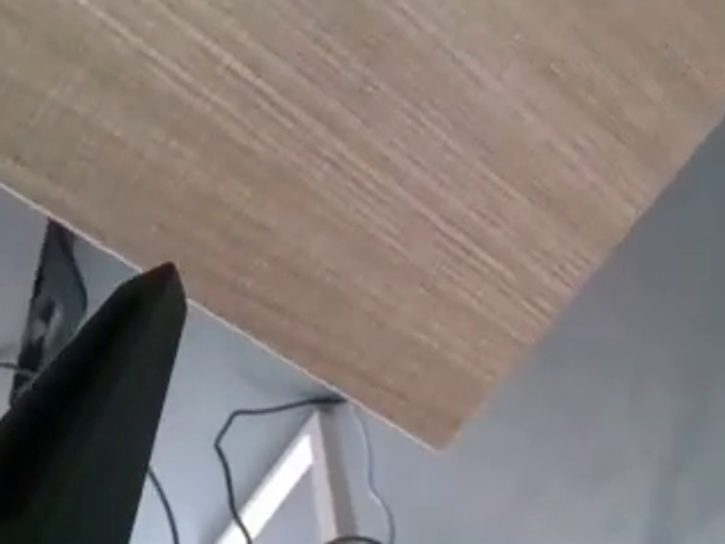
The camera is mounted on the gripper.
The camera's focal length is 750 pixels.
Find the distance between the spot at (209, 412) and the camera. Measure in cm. I'd say 111.2 cm.
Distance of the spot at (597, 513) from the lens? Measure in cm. About 120.1 cm.
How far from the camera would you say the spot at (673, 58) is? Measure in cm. 25.5 cm.
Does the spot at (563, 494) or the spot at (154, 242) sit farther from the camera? The spot at (563, 494), I'd say.
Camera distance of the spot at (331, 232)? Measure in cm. Close to 26.0 cm.
